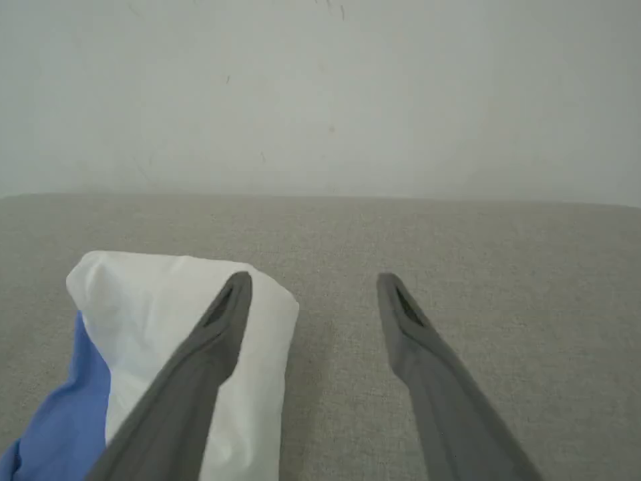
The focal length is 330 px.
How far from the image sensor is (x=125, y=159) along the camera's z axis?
25.11 inches

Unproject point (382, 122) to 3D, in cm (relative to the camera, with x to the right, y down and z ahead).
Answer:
(9.2, -17.7, 49.6)

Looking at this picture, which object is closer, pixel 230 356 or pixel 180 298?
pixel 230 356

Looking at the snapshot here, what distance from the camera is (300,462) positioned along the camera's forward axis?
0.185m

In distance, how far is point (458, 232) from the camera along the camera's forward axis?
0.335 metres

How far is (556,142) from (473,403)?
53.7 centimetres

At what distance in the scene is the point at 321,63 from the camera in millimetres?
456

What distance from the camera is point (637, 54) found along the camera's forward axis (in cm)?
38.3

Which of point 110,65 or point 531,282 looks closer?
point 531,282

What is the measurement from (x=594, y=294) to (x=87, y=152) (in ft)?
2.685

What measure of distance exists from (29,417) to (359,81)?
497mm

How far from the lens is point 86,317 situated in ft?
0.638

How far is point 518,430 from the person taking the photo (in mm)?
187

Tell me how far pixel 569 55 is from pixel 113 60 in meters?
0.644

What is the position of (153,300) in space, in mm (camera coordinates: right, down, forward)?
(-95, 35, 186)

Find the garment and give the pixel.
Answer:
(156, 327)

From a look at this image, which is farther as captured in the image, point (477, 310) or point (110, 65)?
point (110, 65)

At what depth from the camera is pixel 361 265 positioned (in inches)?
11.85
